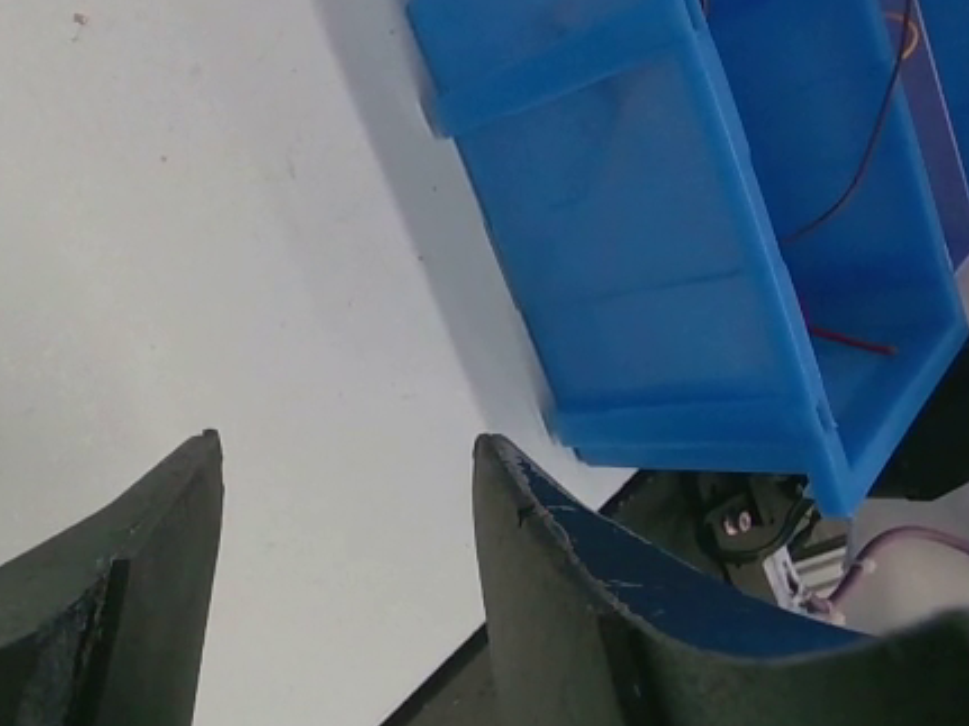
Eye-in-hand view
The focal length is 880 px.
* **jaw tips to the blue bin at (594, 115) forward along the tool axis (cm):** 17.1
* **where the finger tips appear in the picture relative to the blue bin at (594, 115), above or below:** below
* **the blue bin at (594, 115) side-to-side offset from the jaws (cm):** right by 8.5
